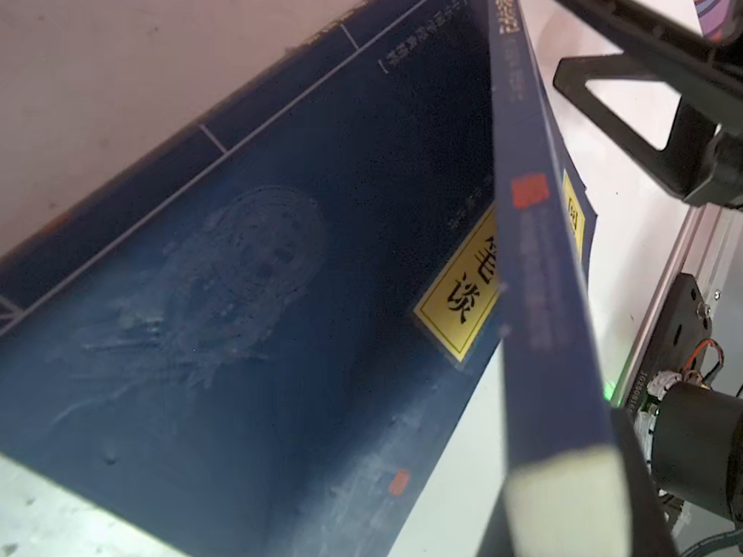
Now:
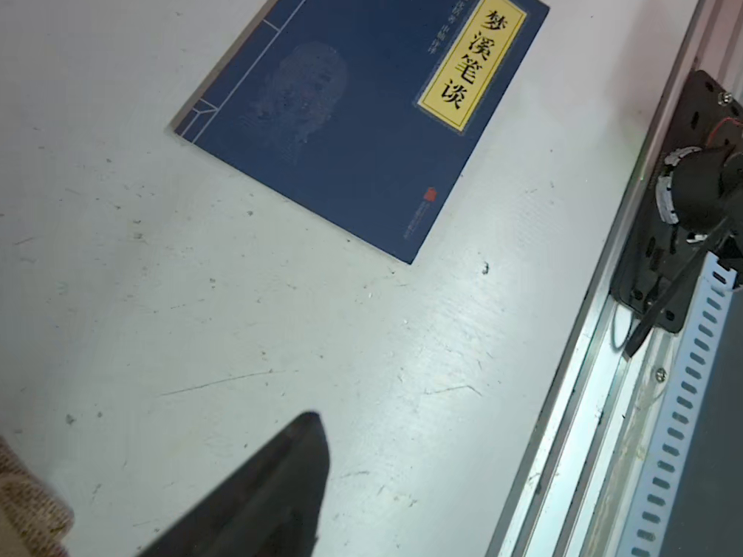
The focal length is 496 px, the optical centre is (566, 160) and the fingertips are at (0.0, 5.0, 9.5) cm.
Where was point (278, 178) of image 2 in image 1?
[110, 472]
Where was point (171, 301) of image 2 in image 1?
out of view
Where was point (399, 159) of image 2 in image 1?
[361, 412]
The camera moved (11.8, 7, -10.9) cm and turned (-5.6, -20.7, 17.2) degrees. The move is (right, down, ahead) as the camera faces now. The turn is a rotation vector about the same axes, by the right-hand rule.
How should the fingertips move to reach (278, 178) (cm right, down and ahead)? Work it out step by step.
Match in image 1: (110, 472)
Lens distortion: small
Corrected for the turn = (110, 472) rotated by (5.6, 20.7, -17.2) degrees = (453, 429)
Parallax in y = 429 - 178 = 251 px
Pixels from centre = 429 - 160 = 269 px
Depth = (focal length * move down - pixels from centre * move ahead) / parallax = (496 * 7 - 269 * (-10.9)) / 251 = (3472 - (-2932.1)) / 251 = 6404.1 / 251 = 25.5 cm
Right of the camera: about -14.9 cm
Down from the camera: about 0.8 cm
From the fingertips = (right, down, depth) - fingertips = (-14.9, 0.8, 25.5) - (0.0, 5.0, 9.5) = (-14.9, -4.2, 16.0) cm
If I closed now, would that point be between the fingertips? no
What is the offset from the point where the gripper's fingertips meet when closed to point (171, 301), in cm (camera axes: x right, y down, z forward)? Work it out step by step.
Match in image 1: out of view, so can't triangulate
Estimated depth: about 23.7 cm
Right of the camera: about -18.9 cm
Down from the camera: about 6.3 cm
From the fingertips = (right, down, depth) - fingertips = (-18.9, 6.3, 23.7) - (0.0, 5.0, 9.5) = (-18.9, 1.3, 14.2) cm
If I closed now, would that point be between the fingertips? no
